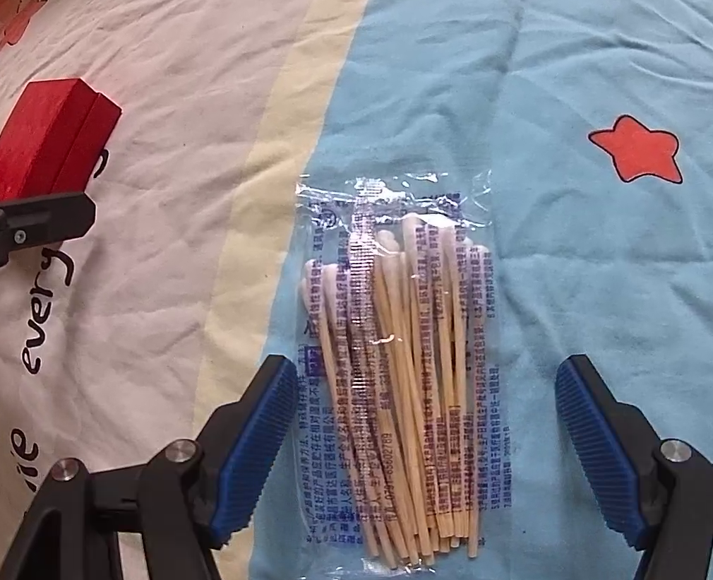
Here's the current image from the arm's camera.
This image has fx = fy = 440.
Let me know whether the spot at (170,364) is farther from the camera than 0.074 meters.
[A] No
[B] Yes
[B] Yes
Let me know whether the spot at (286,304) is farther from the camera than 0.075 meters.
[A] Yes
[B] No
[A] Yes
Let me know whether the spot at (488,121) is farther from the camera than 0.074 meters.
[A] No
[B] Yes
[B] Yes
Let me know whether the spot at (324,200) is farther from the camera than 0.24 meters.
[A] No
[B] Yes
[A] No
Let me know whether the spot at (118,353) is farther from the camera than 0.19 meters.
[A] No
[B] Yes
[A] No
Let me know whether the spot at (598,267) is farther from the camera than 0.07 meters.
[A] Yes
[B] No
[A] Yes
